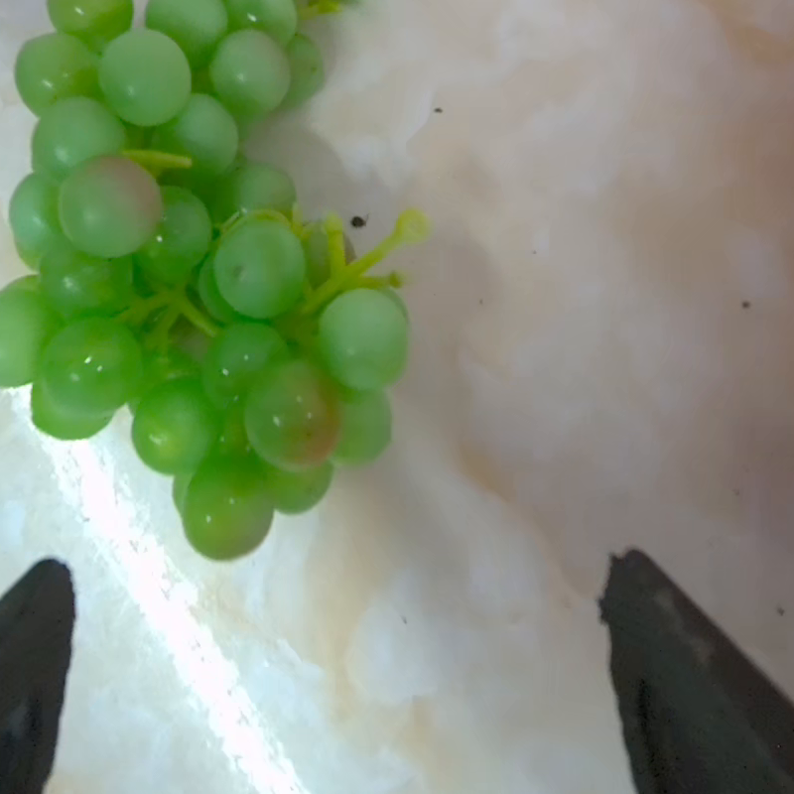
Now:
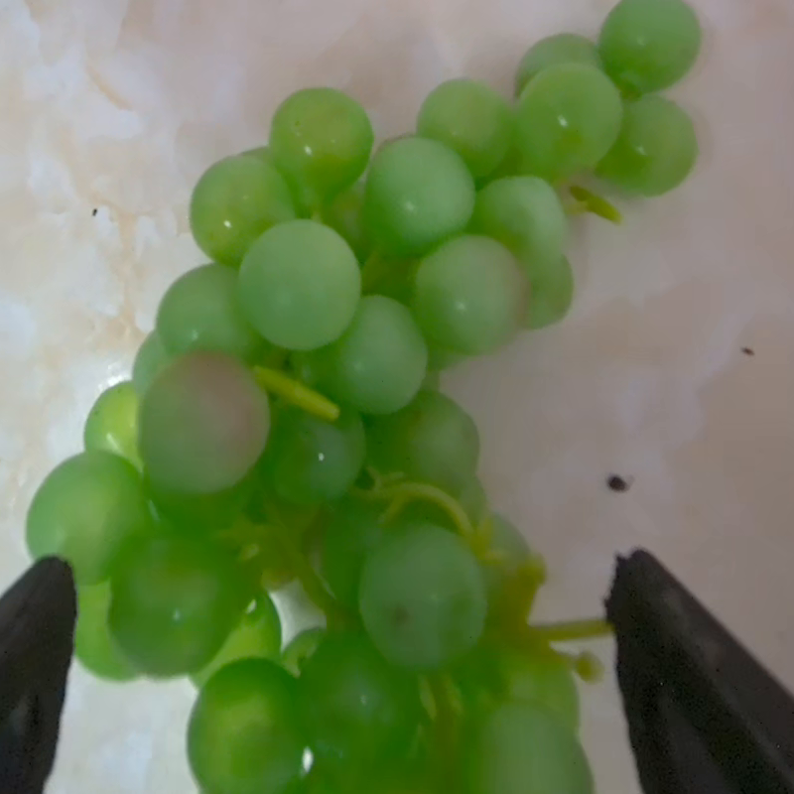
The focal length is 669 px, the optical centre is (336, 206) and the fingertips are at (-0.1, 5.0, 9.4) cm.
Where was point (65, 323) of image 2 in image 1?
out of view
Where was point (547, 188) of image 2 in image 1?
out of view
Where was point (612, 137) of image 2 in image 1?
out of view
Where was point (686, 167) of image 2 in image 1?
out of view
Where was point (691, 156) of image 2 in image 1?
out of view
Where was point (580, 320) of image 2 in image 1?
[320, 112]
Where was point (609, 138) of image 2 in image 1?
out of view
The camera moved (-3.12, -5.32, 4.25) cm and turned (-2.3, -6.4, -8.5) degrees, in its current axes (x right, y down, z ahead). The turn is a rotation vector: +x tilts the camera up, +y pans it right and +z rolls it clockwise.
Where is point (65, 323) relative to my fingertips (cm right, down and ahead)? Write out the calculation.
Match in image 1: out of view, so can't triangulate
Depth by eye ≈ 16.2 cm
Right of the camera = (x - centre x) * depth / focal length = (65 - 336) * 16.2 / 669 = -6.6 cm
Down from the camera = (y - centre y) * depth / focal length = (323 - 206) * 16.2 / 669 = 2.8 cm
Offset = (right, down, depth) - fingertips = (-6.6, 2.8, 16.2) - (-0.1, 5.0, 9.4) = (-6.5, -2.2, 6.8) cm
Between the fingers? no
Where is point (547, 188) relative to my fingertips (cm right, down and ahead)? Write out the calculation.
Match in image 1: out of view, so can't triangulate
Depth by eye ≈ 11.6 cm
Right of the camera = (x - centre x) * depth / focal length = (547 - 336) * 11.6 / 669 = 3.7 cm
Down from the camera = (y - centre y) * depth / focal length = (188 - 206) * 11.6 / 669 = -0.3 cm
Offset = (right, down, depth) - fingertips = (3.7, -0.3, 11.6) - (-0.1, 5.0, 9.4) = (3.8, -5.3, 2.2) cm
Between the fingers? no
